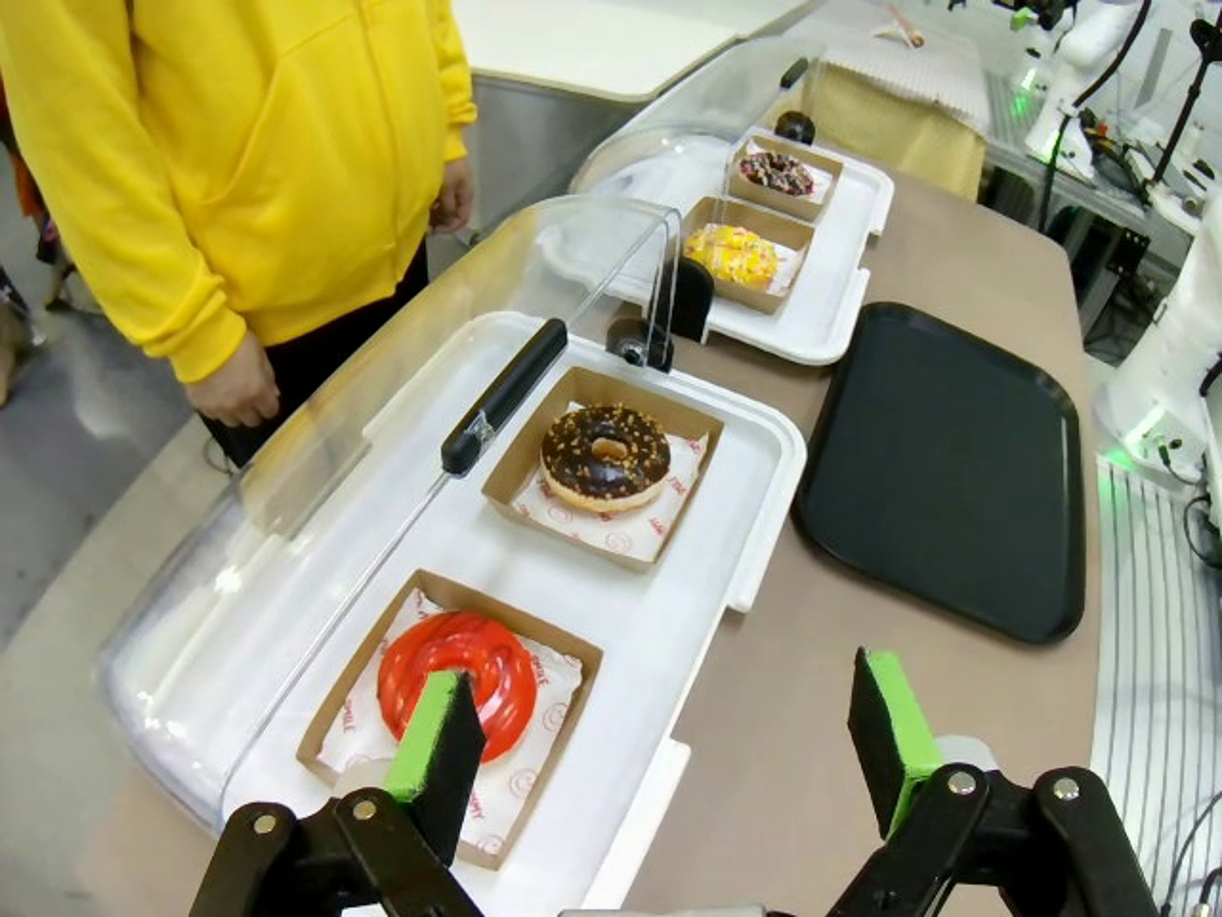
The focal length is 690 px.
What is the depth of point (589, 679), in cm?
39.9
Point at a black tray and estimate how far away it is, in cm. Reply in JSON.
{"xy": [940, 486], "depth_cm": 54.0}
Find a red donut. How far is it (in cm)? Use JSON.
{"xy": [464, 640], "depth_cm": 38.6}
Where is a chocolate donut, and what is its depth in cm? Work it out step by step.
Location: (604, 449)
Opposite edges: (543, 457), (669, 457)
Size in pixels = 669 − 543 = 126 px
Physical size ≈ 9.1 cm
Depth = focal length × physical size ÷ size in pixels = 690 × 9.1 ÷ 126 = 49.8 cm
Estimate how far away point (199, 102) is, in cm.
38.1
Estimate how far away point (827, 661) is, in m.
0.439
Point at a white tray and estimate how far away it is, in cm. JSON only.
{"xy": [652, 621], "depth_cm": 44.6}
